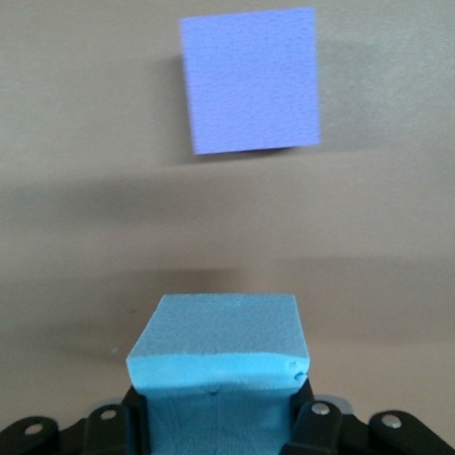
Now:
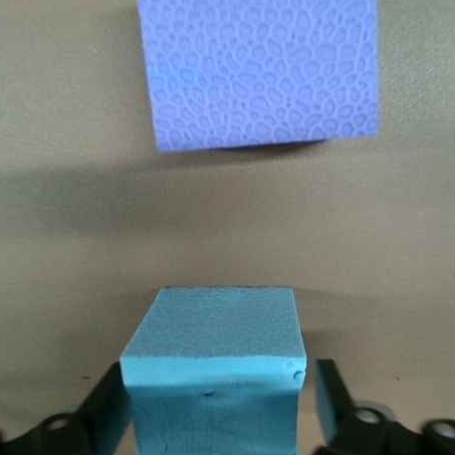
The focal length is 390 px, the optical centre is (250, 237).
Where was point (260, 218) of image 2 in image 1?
[254, 197]
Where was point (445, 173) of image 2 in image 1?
[377, 167]
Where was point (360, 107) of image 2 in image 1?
[308, 131]
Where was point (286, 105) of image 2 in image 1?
[268, 129]
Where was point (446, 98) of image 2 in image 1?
[376, 119]
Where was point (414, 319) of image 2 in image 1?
[359, 268]
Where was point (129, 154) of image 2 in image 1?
[167, 154]
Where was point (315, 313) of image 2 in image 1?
[292, 263]
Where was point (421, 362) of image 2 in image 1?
[365, 298]
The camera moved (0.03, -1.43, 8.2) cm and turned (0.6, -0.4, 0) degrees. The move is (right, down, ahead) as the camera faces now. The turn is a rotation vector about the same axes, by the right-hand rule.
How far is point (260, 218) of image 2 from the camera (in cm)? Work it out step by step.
Match in image 1: (254, 197)
Lens distortion: small
With the camera's turn undone = (254, 197) rotated by (-0.6, 0.4, 0) degrees = (257, 201)
Parallax in y = 201 - 218 = -17 px
Pixels from centre = 201 - 237 = -36 px
Depth = (focal length × move down - pixels from centre × move ahead) / parallax = (390 × (-1.43) - (-36) × 8.2) / (-17) = (-557.7 - (-295.2)) / (-17) = -262.5 / (-17) = 15.4 cm
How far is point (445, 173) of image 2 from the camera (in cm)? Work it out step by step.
Match in image 1: (377, 167)
Lens distortion: small
With the camera's turn undone = (377, 167) rotated by (-0.6, 0.4, 0) degrees = (380, 171)
Parallax in x = 380 - 445 = -65 px
Pixels from centre = 380 - 250 = 130 px
Depth = (focal length × move right - pixels from centre × move ahead) / parallax = (390 × 0.03 - 130 × 8.2) / (-65) = (11.7 - 1066) / (-65) = -1054.3 / (-65) = 16.2 cm
